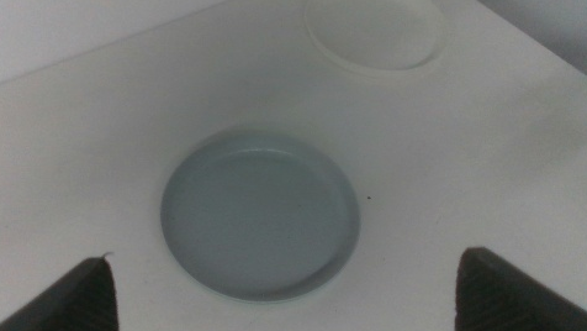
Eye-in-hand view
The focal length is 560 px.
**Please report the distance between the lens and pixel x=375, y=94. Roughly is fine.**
66 cm

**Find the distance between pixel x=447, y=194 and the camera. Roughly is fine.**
58 cm

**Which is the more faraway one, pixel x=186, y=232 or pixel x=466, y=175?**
pixel x=466, y=175

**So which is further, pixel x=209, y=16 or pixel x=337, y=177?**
pixel x=209, y=16

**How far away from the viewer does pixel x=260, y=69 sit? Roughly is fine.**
66 cm

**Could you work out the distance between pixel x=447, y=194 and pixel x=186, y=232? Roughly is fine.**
26 cm

